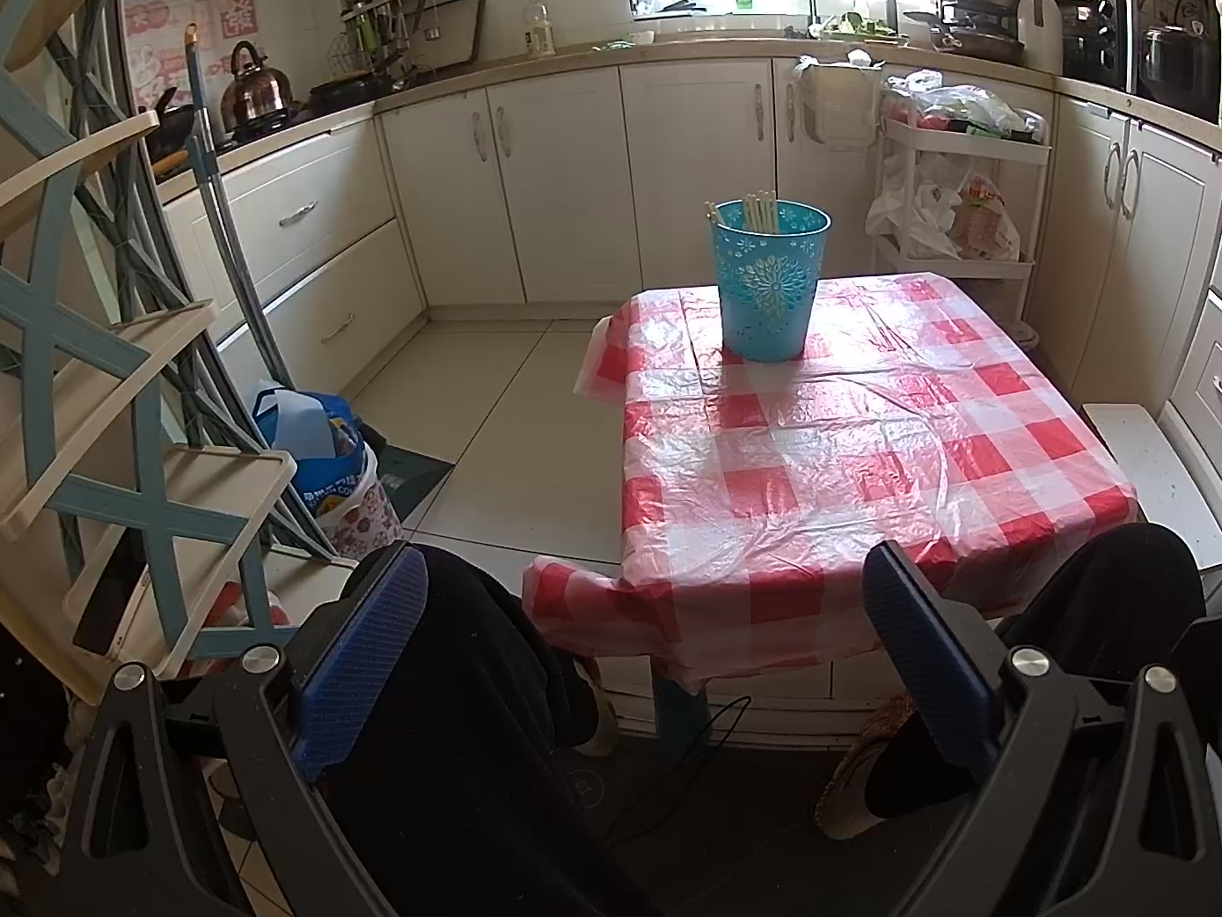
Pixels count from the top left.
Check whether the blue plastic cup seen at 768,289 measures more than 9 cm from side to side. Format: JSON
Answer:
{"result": true}
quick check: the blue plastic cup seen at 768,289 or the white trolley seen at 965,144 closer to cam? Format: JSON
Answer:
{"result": "blue plastic cup"}
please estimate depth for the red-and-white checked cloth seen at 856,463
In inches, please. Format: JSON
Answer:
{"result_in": 18.2}
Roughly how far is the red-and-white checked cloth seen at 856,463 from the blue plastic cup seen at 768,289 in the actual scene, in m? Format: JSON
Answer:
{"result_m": 0.206}
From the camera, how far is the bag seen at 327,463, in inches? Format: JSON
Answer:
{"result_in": 28.3}
